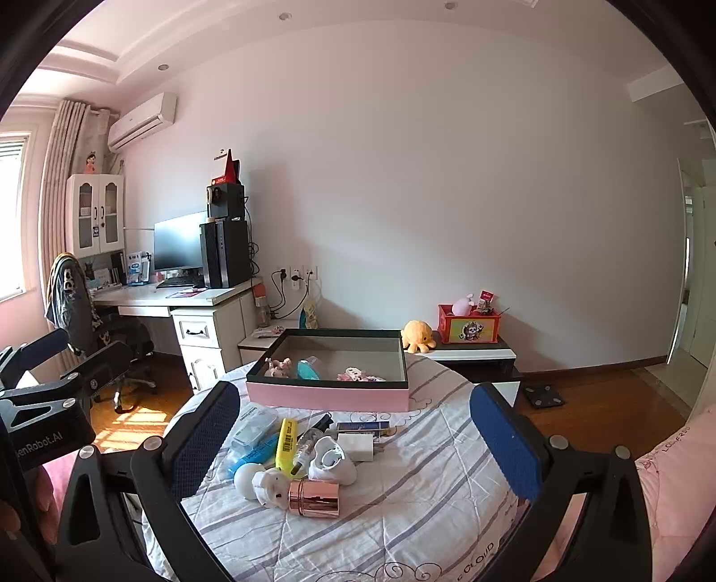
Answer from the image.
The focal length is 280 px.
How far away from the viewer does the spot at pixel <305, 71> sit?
Roughly 52.0 in from the viewpoint.
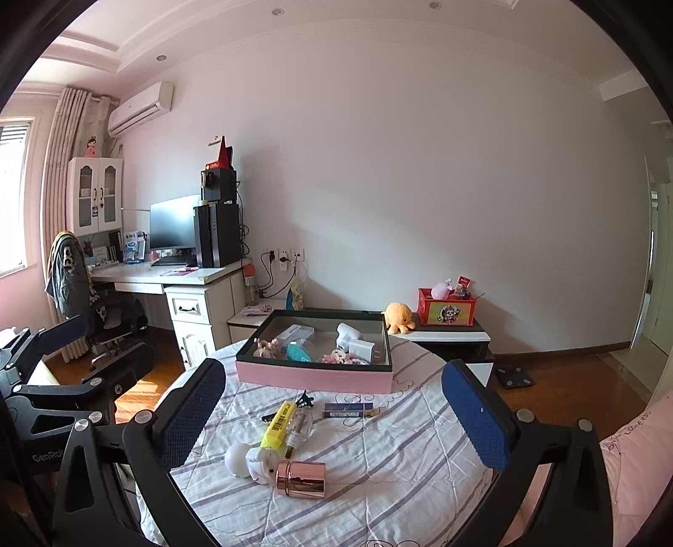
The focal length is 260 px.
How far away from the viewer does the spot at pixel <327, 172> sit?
Roughly 58.6 in from the viewpoint.
